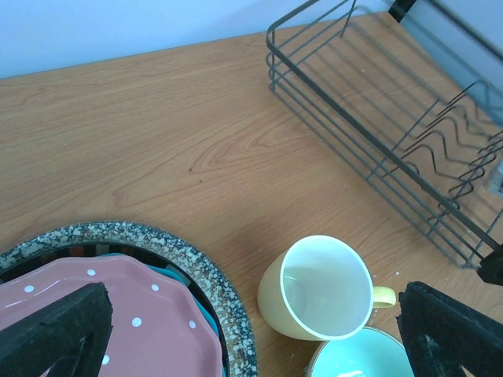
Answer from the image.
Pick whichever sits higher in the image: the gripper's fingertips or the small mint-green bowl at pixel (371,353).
the gripper's fingertips
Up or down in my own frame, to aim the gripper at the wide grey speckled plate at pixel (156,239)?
down
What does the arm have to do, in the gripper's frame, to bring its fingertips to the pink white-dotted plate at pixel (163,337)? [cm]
left 7.0, then down 13.4, then forward 9.6
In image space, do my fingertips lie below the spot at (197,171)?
yes
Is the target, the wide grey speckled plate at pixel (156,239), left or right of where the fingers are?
left
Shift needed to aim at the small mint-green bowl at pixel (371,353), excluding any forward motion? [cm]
right 11.3, then down 19.0
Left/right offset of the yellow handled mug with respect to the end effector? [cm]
right 6.8
